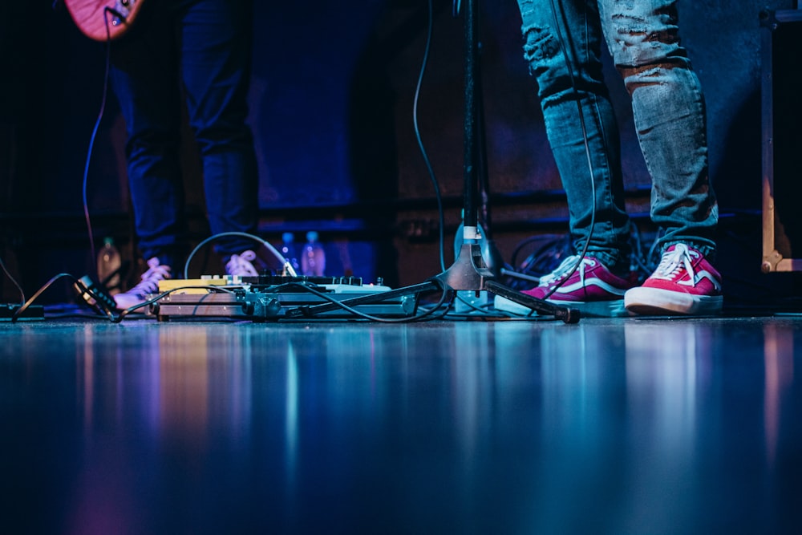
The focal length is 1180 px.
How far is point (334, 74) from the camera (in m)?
3.564
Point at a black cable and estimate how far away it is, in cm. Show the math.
Position in the image: (93, 139)
Opposite edges: (95, 274), (107, 7)
Size in pixels = √((107 - 95)² + (274 - 7)²) = 267 px
Physical size ≈ 73.8 cm
Distance from the camera = focal length × physical size / size in pixels = 1180 × 73.8 / 267 = 326.2 cm
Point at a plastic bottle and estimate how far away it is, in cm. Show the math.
Position in the image: (109, 266)
Opposite edges: (107, 237), (112, 294)
Size in pixels = √((112 - 107)² + (294 - 237)²) = 57 px
Physical size ≈ 17.9 cm
Distance from the camera = focal length × physical size / size in pixels = 1180 × 17.9 / 57 = 370.6 cm
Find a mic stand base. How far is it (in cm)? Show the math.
Position in the image: (451, 281)
Opposite edges: (287, 313), (578, 310)
Size in pixels = √((578 - 287)² + (313 - 310)²) = 291 px
Physical size ≈ 50.1 cm
Distance from the camera = focal length × physical size / size in pixels = 1180 × 50.1 / 291 = 203.2 cm
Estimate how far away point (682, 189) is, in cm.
217.8
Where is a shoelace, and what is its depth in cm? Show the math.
Position in the image: (566, 269)
Opposite edges: (539, 283), (591, 259)
Size in pixels = √((591 - 539)² + (283 - 259)²) = 57 px
Physical size ≈ 11.2 cm
Distance from the camera = focal length × physical size / size in pixels = 1180 × 11.2 / 57 = 231.9 cm
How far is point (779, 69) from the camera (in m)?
2.599
